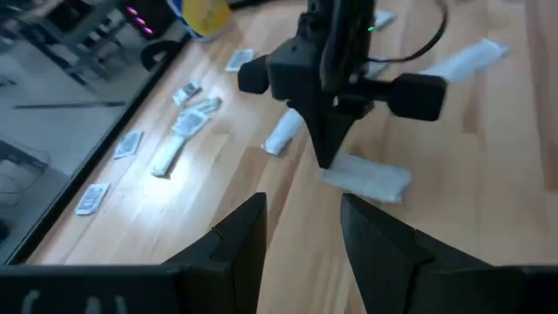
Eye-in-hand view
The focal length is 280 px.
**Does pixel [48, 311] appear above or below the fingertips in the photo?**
below

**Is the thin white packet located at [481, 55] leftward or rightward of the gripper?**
right

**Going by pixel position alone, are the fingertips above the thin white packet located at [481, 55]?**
no

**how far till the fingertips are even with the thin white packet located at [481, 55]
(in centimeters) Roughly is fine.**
25 centimetres

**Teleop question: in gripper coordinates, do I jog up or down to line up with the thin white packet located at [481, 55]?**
up

